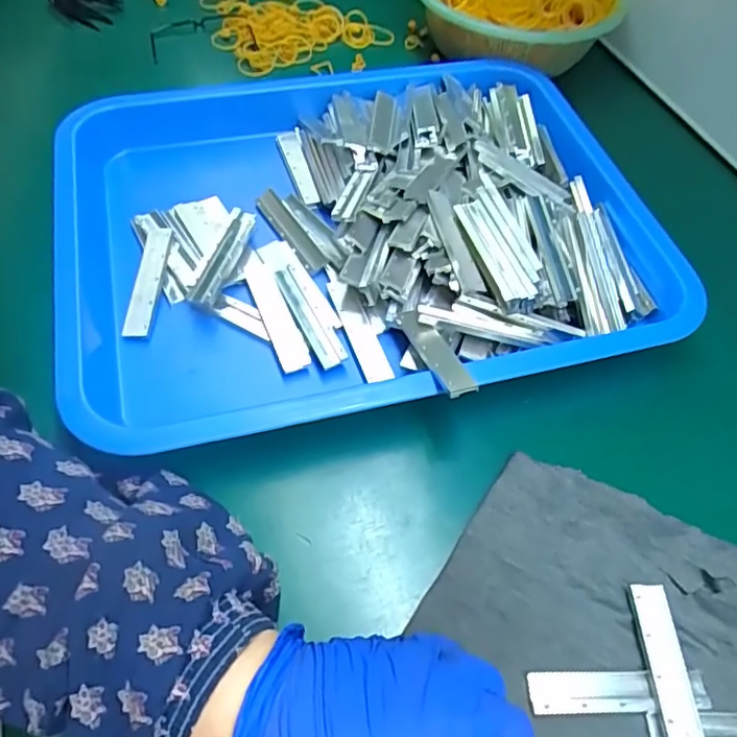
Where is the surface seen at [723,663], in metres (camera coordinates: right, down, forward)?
(0.169, 0.140, 0.289)

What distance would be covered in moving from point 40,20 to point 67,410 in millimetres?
464

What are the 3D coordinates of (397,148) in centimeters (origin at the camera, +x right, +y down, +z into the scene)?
(2.1, -16.1, 44.4)

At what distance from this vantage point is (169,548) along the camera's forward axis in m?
0.25

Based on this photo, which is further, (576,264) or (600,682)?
(576,264)

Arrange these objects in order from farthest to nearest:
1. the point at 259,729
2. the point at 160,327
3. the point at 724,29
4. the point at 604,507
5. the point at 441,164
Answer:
the point at 724,29
the point at 441,164
the point at 160,327
the point at 604,507
the point at 259,729

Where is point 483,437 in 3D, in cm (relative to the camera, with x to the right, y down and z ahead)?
(6.9, 4.1, 36.2)

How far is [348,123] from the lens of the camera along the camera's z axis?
1.499 feet

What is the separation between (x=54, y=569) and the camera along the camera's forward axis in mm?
231

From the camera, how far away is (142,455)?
300 mm

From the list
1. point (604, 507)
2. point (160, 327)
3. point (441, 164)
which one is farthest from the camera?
point (441, 164)

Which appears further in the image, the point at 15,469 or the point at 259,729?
the point at 15,469

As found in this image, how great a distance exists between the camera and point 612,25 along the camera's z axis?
0.52 meters

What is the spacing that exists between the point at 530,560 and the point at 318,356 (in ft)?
0.54

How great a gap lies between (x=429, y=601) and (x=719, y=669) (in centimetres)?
13.9

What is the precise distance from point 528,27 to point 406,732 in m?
0.54

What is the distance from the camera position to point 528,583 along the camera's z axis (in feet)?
1.00

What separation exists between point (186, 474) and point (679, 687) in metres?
0.26

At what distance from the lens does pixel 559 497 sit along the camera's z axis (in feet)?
1.08

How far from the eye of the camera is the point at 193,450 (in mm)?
306

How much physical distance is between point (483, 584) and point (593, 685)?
6.4 cm

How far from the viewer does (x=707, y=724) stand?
0.27m

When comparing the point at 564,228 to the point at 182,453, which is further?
the point at 564,228
